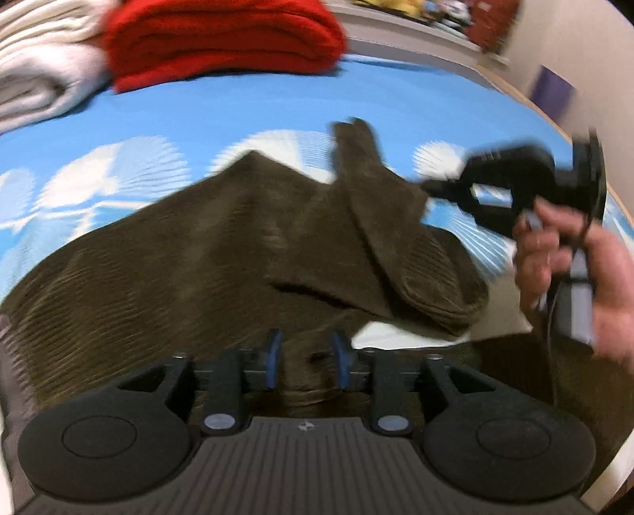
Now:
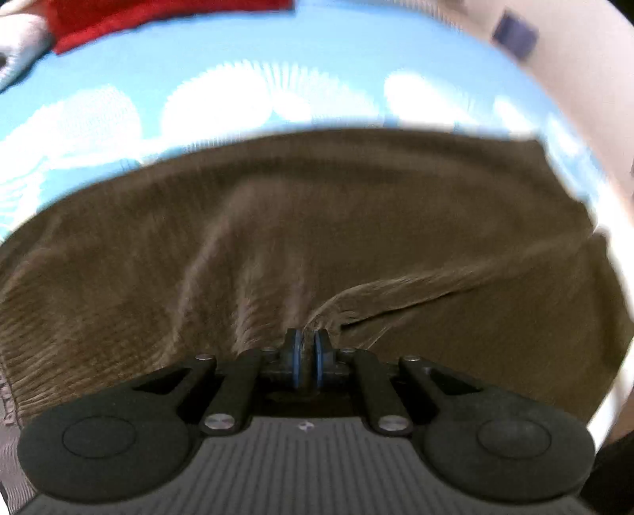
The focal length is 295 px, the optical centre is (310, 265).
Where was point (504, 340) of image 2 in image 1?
hidden
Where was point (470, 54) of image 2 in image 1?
[509, 118]
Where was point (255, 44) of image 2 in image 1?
[299, 108]
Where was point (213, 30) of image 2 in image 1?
[262, 90]
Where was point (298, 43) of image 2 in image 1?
[338, 110]
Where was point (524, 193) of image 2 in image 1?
hidden
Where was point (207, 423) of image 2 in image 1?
on the gripper
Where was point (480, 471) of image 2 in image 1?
on the gripper
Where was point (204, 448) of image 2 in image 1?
on the gripper
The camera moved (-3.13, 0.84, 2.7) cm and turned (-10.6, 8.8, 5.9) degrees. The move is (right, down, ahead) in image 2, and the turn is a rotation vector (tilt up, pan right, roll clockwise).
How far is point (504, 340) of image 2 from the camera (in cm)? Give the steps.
Same point in image 1: hidden, so can't triangulate
Depth by eye ~ 23.7 cm
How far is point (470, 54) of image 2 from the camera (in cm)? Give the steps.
Same point in image 1: (509, 118)
Lens distortion: too large to triangulate
Depth by eye ~ 62.0 cm
